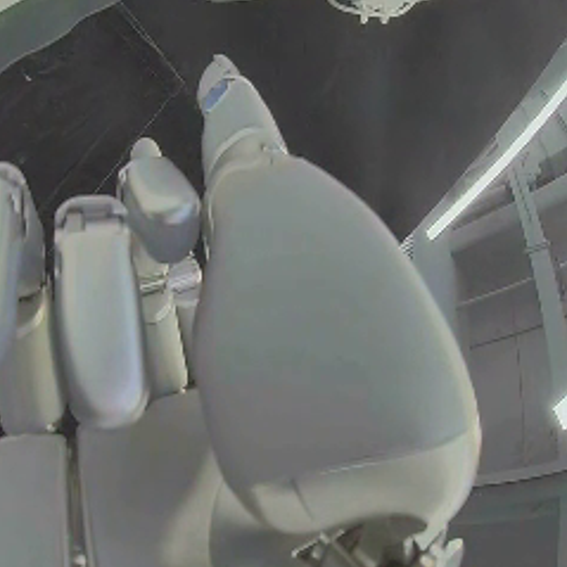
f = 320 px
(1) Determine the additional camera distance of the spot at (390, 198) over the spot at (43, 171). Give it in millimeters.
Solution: About 545 millimeters.
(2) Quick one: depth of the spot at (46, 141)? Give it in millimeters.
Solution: About 550 millimeters.
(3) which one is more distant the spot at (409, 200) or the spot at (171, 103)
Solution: The spot at (409, 200).
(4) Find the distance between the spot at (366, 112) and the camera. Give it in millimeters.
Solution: About 884 millimeters.
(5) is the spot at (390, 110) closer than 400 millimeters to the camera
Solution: No.
